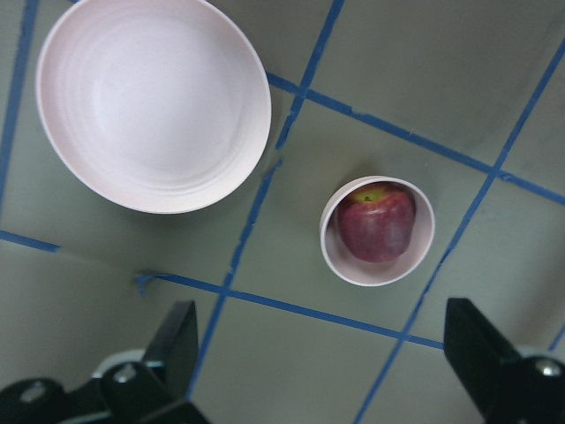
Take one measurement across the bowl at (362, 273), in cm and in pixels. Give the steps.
Physical size ≈ 11.8 cm
Edges: (377, 176), (377, 285)
Size in the image = 285 - 176 = 109 px
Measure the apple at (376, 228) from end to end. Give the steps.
Physical size ≈ 8.1 cm
Edges: (376, 182), (376, 261)
Size in the image = 261 - 182 = 79 px
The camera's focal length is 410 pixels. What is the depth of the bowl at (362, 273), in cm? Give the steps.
Distance = focal length × physical size / size in the image = 410 × 11.8 / 109 = 44.4 cm
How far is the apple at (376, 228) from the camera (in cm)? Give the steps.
Distance = focal length × physical size / size in the image = 410 × 8.1 / 79 = 42.0 cm
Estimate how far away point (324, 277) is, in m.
0.491
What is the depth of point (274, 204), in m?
0.444
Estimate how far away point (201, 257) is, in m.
0.454
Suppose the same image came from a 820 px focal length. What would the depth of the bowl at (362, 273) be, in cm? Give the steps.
Distance = focal length × physical size / size in the image = 820 × 11.8 / 109 = 88.8 cm
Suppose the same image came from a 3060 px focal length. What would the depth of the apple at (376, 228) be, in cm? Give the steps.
Distance = focal length × physical size / size in the image = 3060 × 8.1 / 79 = 313.7 cm
